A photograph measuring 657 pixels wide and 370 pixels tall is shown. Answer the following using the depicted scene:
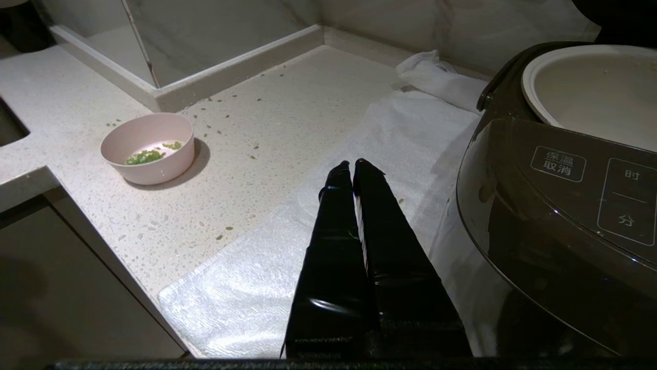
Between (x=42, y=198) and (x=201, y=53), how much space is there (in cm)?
34.0

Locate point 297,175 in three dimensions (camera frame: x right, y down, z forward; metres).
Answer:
(-0.043, -0.015, 0.455)

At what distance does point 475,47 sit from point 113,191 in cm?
61.7

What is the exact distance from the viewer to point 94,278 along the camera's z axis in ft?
2.125

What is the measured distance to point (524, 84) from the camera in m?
0.297

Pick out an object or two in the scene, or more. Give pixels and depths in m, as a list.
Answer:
- rice cooker (554,216): 0.142 m

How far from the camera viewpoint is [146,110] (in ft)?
1.894

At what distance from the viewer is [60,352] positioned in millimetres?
668

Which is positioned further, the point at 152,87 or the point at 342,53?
the point at 342,53

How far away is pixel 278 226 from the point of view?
0.383 metres

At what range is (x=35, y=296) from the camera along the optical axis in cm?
57.7

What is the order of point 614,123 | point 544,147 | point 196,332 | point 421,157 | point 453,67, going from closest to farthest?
1. point 544,147
2. point 196,332
3. point 614,123
4. point 421,157
5. point 453,67

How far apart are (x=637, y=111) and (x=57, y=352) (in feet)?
3.303

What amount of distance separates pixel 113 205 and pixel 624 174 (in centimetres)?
49.5

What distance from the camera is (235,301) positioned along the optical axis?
1.043 feet

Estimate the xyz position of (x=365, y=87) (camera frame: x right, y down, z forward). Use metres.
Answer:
(0.069, -0.188, 0.627)

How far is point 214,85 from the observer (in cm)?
60.8

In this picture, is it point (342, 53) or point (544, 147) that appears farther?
point (342, 53)
